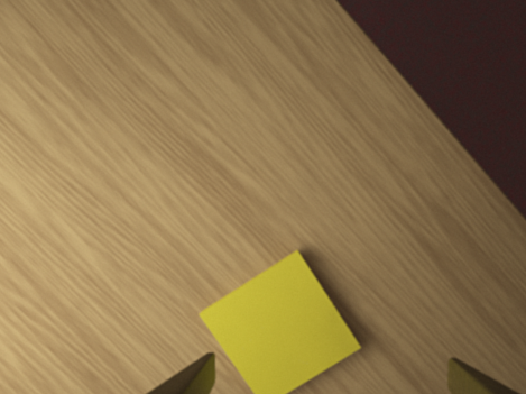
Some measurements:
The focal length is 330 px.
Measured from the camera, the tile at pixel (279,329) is 8.7 inches away.
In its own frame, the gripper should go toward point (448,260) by 3.3 inches right and 1.5 inches up.
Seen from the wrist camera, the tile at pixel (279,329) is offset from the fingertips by 1.1 inches left.
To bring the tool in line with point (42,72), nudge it left.
